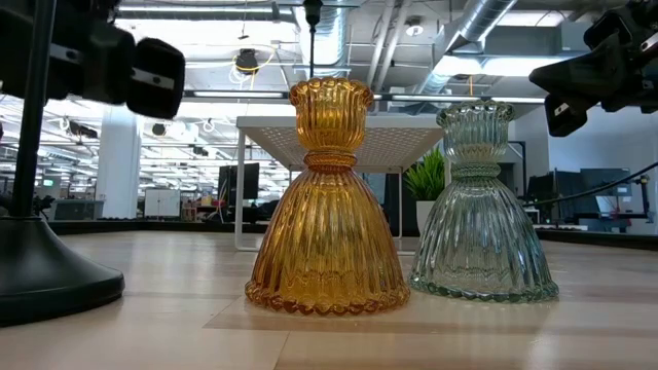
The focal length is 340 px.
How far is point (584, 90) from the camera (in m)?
0.351
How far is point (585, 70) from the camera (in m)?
0.353
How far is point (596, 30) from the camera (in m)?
0.389
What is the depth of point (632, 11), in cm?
35.3
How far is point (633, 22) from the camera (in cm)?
35.5
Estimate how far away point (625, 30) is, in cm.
35.9
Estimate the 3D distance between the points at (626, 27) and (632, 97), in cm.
7.7
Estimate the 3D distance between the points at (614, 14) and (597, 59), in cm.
6.5
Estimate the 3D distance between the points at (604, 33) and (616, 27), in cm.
1.5
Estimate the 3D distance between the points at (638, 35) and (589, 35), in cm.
5.4
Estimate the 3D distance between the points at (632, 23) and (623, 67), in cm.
7.3
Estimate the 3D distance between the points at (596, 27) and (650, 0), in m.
0.050
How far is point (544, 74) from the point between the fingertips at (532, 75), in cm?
1.2
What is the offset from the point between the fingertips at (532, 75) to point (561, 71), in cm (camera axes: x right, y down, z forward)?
2.5, -0.1, -1.2
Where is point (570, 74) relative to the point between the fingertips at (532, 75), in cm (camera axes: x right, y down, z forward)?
3.1, 0.4, -1.5
